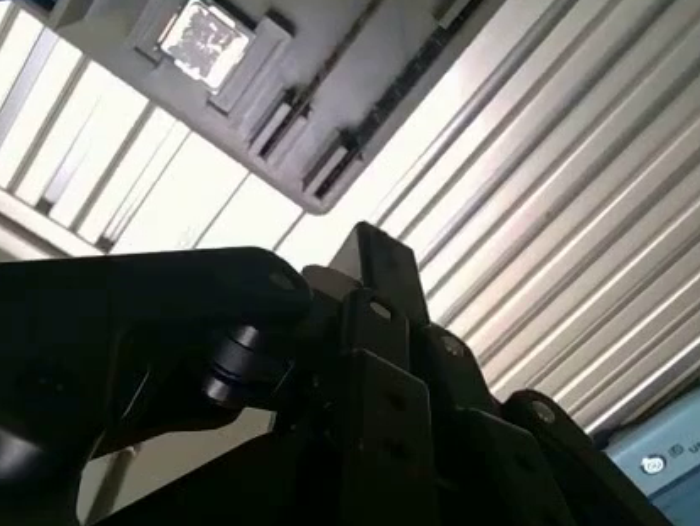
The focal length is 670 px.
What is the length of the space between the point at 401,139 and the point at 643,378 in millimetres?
236

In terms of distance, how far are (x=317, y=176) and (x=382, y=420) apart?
0.27m

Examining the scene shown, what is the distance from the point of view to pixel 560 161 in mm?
377

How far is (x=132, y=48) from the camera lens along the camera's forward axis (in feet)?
1.09

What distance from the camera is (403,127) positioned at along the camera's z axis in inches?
14.38

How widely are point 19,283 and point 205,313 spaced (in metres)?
0.03

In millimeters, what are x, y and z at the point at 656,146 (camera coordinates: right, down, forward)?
(171, -65, 373)

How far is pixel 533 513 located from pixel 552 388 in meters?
0.39

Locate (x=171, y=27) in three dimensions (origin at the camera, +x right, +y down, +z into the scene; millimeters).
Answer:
(-86, -113, 325)

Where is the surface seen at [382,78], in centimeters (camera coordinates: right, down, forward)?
(1.7, -9.4, 34.6)

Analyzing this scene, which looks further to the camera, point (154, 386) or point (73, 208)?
point (73, 208)

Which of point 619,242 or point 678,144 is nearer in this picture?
point 678,144

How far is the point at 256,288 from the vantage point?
107mm

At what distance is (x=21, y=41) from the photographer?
345 millimetres

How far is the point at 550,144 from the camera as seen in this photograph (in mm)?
372

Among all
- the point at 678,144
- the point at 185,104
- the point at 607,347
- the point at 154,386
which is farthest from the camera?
the point at 607,347

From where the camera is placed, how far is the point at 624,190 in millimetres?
385

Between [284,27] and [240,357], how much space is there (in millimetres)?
265

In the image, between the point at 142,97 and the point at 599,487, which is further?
the point at 142,97

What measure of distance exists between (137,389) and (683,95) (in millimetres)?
355

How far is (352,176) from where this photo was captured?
1.227 feet

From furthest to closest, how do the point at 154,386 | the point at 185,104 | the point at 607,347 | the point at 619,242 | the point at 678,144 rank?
the point at 607,347 → the point at 619,242 → the point at 678,144 → the point at 185,104 → the point at 154,386

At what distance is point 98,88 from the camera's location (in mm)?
356
